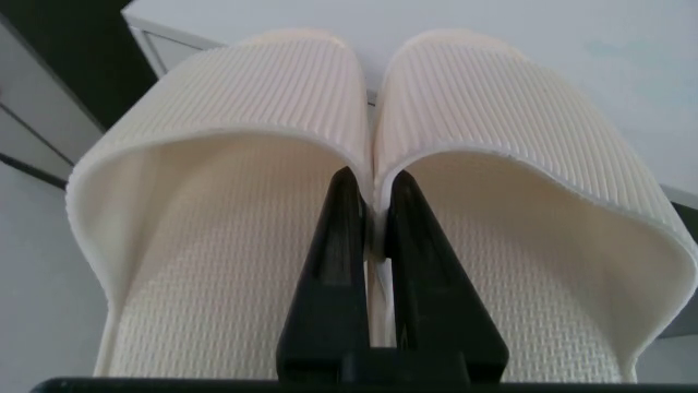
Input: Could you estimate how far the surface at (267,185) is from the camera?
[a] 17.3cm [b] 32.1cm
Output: [a]
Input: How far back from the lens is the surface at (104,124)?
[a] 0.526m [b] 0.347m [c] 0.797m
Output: [a]
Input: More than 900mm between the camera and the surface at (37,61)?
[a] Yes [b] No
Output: [b]
